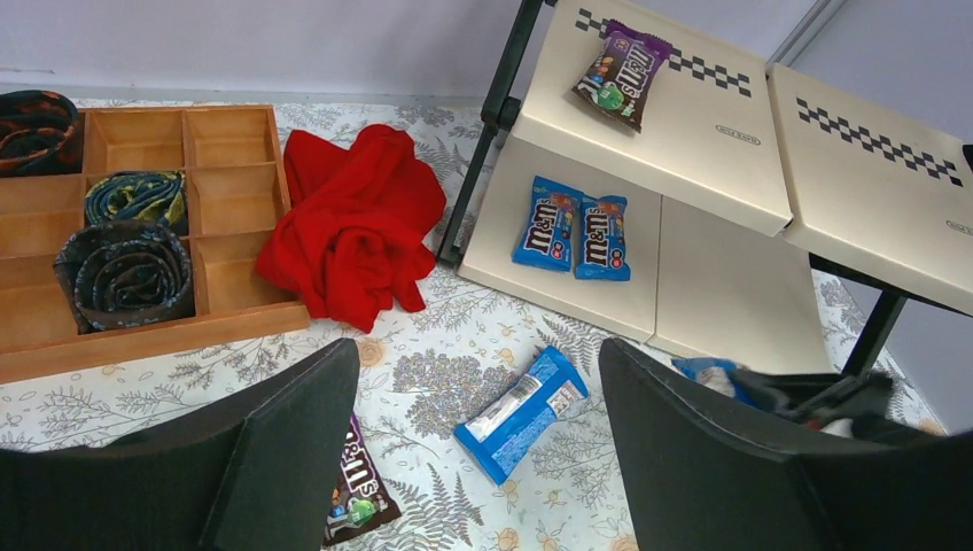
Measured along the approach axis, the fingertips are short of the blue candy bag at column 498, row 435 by 10 centimeters.
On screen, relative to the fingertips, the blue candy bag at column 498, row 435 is lower.
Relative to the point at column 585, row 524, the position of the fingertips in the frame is higher.
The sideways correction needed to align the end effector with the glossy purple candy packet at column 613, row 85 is 10 centimeters to the right.
